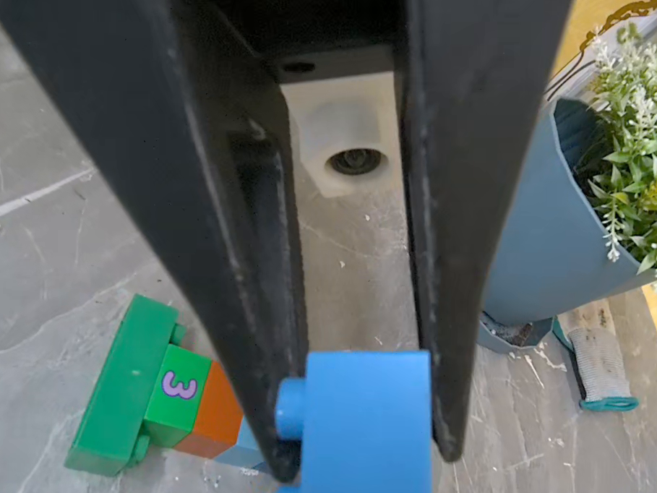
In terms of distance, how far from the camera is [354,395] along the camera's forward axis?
0.074 meters

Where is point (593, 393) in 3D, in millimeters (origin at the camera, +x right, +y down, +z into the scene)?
(234, 121, 400)

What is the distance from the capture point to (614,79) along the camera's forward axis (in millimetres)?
278

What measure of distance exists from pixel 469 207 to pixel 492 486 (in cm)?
30.8

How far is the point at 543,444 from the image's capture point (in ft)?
1.178

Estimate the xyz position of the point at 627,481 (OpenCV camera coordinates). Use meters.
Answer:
(0.266, 0.194, 0.394)

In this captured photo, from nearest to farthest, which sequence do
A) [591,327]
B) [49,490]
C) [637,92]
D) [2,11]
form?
1. [2,11]
2. [49,490]
3. [637,92]
4. [591,327]

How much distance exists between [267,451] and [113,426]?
0.127 meters

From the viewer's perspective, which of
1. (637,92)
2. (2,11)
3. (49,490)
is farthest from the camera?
(637,92)

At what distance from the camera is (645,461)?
423 millimetres

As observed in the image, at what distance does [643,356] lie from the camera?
0.511m

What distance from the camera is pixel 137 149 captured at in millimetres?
67

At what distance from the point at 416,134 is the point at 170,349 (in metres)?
0.177

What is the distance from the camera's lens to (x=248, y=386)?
0.275ft

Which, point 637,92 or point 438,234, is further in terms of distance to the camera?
point 637,92

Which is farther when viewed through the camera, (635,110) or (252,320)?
(635,110)

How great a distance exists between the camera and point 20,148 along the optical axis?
0.258m

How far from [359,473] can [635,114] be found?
27.9cm

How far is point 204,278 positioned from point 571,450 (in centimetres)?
39.9

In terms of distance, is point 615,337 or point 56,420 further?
point 615,337

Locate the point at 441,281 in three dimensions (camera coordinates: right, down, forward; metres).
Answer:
(0.017, 0.005, 0.071)

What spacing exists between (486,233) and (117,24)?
0.170ft

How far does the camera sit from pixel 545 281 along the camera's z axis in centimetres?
31.3
